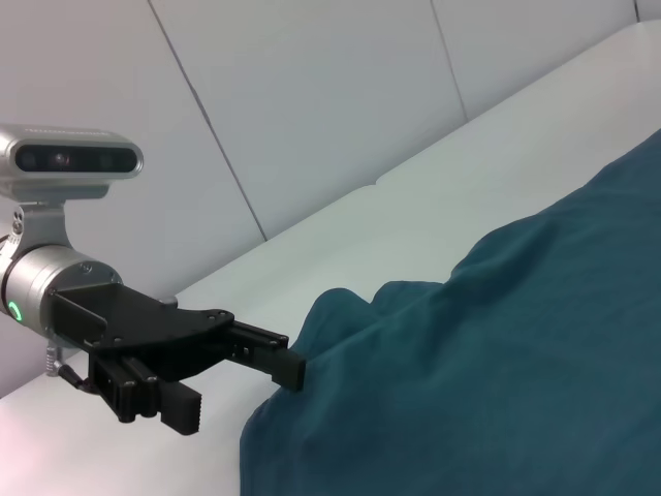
> Distance of the spot at pixel (248, 390) from the lens? Report lengths in centimeters.
That's 56.3 centimetres.
> Distance of the spot at pixel (9, 39) from the lens? Report lengths in centimeters.
That's 71.3 centimetres.
> Distance of the spot at pixel (431, 96) from the lens? Report lengths in centimeters.
That's 97.5 centimetres.
> Distance of the spot at pixel (451, 36) from the lens? Report lengths in centimeters.
That's 96.2 centimetres.
> Distance of the spot at pixel (98, 454) from the lens? Report lengths in centimeters.
That's 57.2 centimetres.
> Distance of the spot at pixel (311, 315) from the lens? Report lengths in centimeters.
That's 59.9 centimetres.
> how far is it the spot at pixel (451, 36) to the spot at pixel (256, 364)
Report lengths in centimeters.
I'd say 71.1 centimetres.
> is the camera less than 56 centimetres away from the spot at pixel (256, 364)
Yes or no?
Yes.
